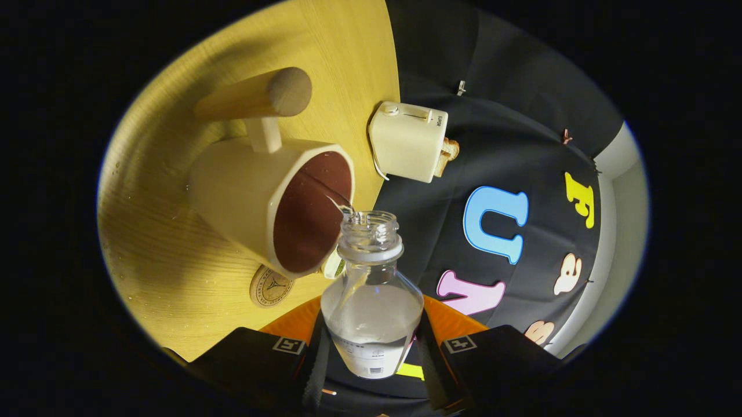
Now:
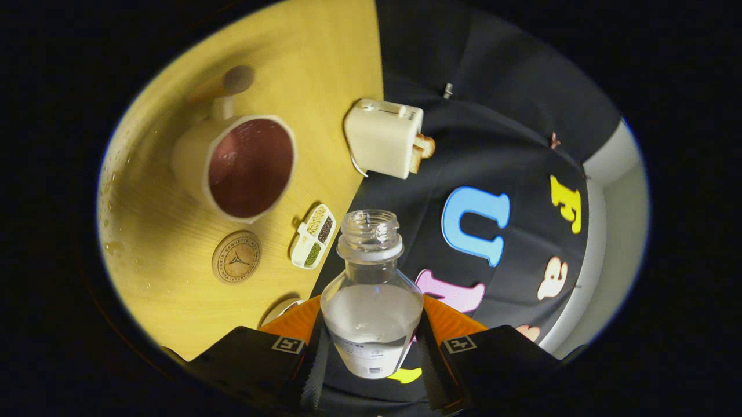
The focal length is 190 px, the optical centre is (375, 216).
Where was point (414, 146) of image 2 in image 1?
[441, 151]
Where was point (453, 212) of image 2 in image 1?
[474, 212]
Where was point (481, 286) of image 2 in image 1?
[501, 284]
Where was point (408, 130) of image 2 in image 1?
[437, 136]
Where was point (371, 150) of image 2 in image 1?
[397, 155]
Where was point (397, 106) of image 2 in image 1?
[423, 110]
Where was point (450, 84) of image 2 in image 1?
[463, 82]
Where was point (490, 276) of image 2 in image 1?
[510, 274]
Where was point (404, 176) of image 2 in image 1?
[429, 180]
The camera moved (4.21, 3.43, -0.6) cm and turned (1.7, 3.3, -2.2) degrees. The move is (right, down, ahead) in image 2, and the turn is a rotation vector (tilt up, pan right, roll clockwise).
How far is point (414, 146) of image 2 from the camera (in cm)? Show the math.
In image 1: (441, 151)
Lens distortion: too large to triangulate
Estimated depth ≈ 40.6 cm
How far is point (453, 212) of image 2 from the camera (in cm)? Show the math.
In image 1: (474, 212)
Lens distortion: too large to triangulate
Estimated depth ≈ 67.4 cm
